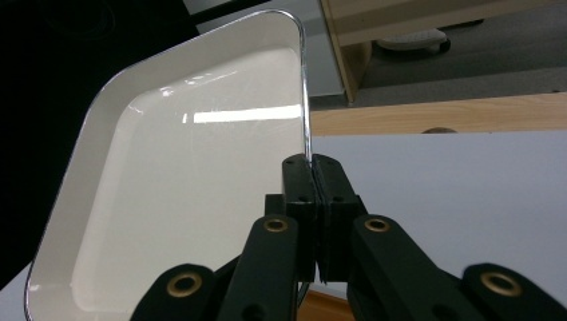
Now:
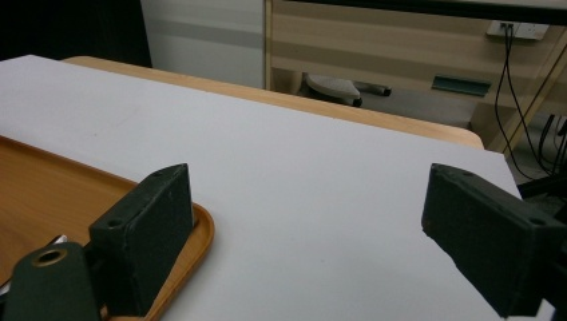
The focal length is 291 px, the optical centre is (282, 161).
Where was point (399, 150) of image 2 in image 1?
out of view
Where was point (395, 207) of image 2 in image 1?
out of view
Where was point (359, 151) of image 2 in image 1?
[554, 179]
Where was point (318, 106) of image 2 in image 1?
[450, 110]
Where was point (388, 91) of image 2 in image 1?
[481, 20]
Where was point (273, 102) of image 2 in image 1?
[394, 121]
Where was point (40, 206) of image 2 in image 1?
out of view
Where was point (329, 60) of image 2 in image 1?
[404, 16]
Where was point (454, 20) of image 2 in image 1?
out of view
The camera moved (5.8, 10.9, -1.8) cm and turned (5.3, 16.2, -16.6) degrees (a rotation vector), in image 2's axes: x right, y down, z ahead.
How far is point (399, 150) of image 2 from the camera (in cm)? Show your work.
Match in image 1: out of view, so can't triangulate
Estimated depth: about 32.8 cm
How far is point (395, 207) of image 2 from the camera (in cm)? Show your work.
Match in image 1: out of view, so can't triangulate
Estimated depth: about 25.1 cm
